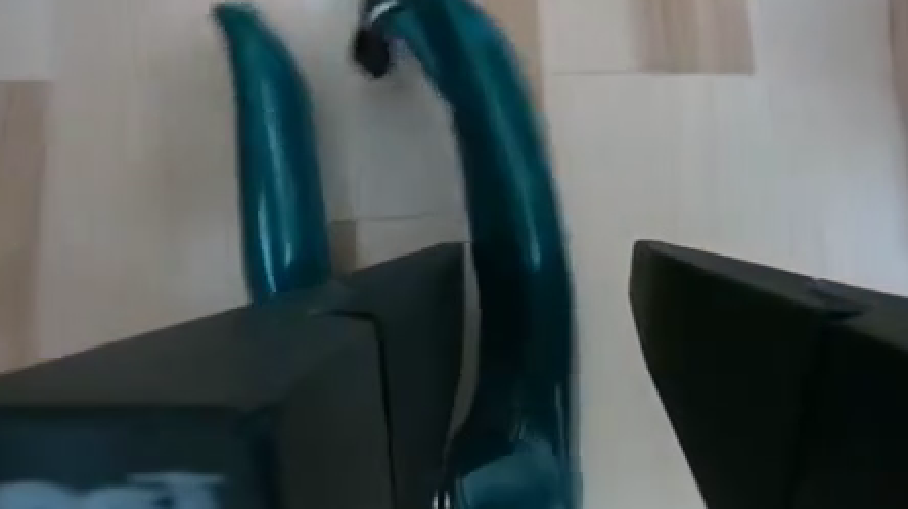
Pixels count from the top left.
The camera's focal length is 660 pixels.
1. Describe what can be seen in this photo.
Two shiny, curved teal shapes lie on a light wooden surface, and the longer one has a dark tip at its bent end. Dark gripper jaws reach in from the lower left and the right. The picture is a little blurry.
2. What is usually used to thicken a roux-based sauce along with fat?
Flour
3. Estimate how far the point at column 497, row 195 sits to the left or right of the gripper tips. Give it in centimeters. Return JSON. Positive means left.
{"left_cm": 0.9}
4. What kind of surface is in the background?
It is a pale surface with a wood-plank pattern.
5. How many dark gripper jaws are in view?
Two
